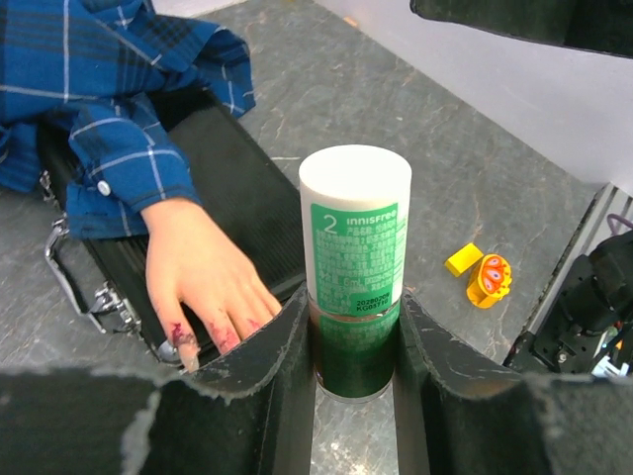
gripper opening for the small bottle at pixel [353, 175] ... 0.02 metres.
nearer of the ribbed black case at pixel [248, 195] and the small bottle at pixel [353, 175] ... The small bottle.
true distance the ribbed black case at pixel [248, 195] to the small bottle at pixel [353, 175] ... 0.39 metres.
